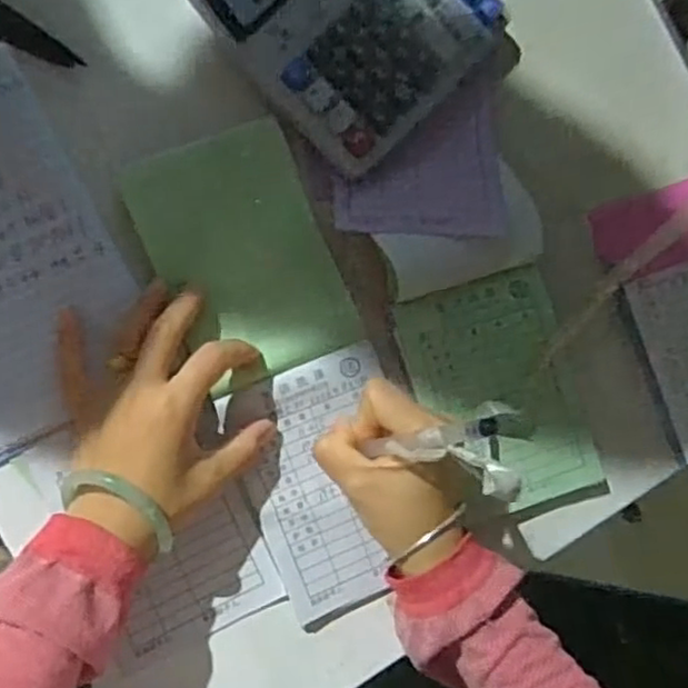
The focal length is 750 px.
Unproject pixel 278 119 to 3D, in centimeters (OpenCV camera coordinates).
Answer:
(-4.3, -13.2, 46.8)

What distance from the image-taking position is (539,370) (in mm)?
499

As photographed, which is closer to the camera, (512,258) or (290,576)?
(290,576)

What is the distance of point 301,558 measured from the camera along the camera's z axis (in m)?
0.438

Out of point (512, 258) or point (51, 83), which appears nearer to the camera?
point (51, 83)

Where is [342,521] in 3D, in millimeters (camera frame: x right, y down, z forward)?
(-3, 109, 448)

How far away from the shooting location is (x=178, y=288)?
0.441 metres

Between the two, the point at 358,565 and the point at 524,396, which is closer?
the point at 358,565

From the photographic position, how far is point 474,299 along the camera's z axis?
0.491 metres

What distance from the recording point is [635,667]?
132.5 centimetres

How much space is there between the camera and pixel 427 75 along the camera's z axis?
0.499m

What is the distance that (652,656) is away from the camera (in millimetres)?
1288

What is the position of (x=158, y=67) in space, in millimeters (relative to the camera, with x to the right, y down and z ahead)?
(-114, -162, 458)

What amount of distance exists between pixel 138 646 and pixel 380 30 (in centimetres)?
39.8

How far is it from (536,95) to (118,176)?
29.7 centimetres

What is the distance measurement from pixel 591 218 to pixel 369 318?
0.587 feet

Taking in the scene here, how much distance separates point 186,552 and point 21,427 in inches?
4.70

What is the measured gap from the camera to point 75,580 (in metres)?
0.343

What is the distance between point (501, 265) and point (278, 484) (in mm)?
197

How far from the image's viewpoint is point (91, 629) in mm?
340

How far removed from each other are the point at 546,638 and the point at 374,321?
0.206 meters
